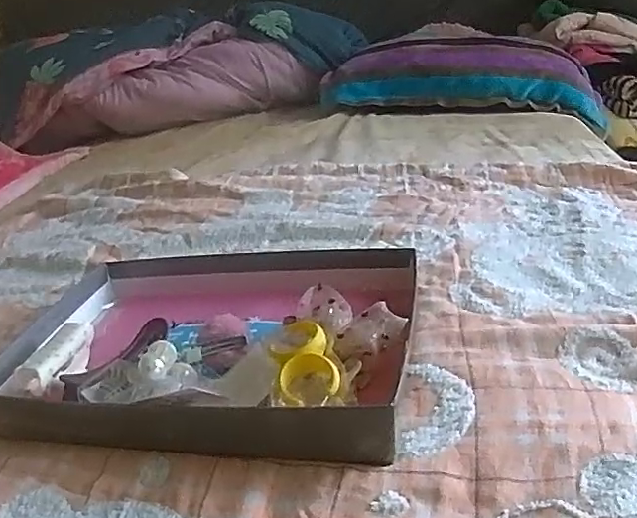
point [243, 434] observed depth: 336 millimeters.
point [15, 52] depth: 1520 millimeters.
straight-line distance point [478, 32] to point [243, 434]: 1511 millimeters.
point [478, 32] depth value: 1565 millimeters.
